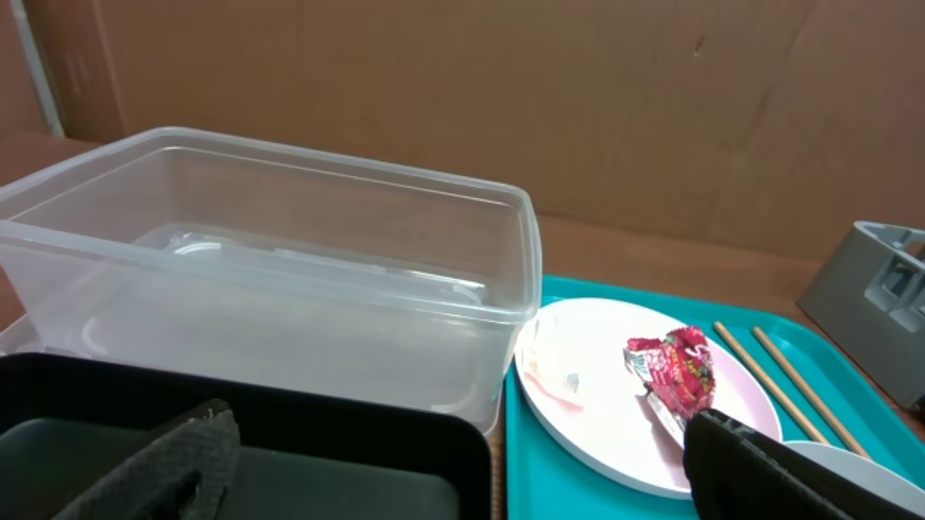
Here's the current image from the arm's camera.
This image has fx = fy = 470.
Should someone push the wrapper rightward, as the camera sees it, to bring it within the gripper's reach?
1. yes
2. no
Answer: 2. no
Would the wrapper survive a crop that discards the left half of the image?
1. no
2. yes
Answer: 2. yes
